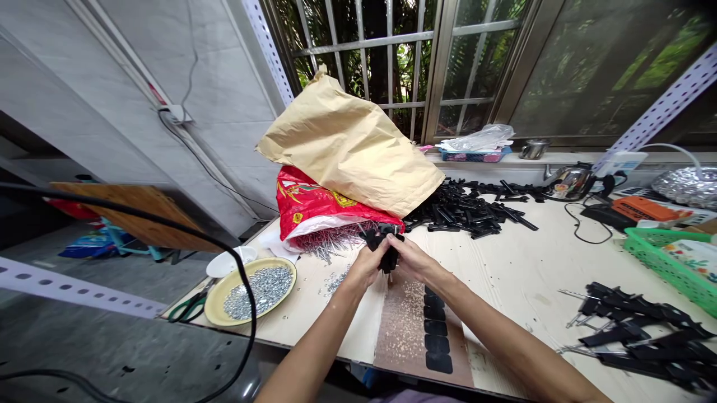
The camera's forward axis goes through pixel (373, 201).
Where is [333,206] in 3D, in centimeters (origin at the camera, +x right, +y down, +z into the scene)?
(-13.2, 2.0, 57.9)

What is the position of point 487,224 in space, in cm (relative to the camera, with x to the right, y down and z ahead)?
(36.9, 9.6, 57.6)

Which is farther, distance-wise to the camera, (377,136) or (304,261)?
(377,136)

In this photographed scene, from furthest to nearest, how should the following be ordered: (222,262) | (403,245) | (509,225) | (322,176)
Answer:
(322,176), (509,225), (222,262), (403,245)

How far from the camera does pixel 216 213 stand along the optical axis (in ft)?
3.938

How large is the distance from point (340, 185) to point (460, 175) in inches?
23.34

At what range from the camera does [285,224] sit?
1.819ft

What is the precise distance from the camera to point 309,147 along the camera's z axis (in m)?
0.665

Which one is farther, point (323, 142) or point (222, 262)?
point (323, 142)

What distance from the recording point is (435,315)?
0.349 m

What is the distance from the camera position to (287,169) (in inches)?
30.64

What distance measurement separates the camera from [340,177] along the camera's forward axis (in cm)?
62.3

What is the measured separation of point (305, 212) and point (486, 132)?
82.8 centimetres

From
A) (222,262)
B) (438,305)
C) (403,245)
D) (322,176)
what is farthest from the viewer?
(322,176)

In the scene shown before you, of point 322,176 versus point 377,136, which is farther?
point 322,176

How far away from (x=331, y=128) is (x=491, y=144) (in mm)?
639

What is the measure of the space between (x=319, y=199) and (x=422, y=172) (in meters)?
0.383

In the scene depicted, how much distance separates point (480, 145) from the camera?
0.723 metres

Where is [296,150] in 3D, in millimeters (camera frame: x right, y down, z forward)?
(-294, -260, 675)

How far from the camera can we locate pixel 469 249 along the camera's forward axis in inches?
20.56

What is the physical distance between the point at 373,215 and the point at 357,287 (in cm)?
26.6

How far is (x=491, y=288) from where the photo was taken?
41.4cm

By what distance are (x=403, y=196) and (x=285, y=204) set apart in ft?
1.389
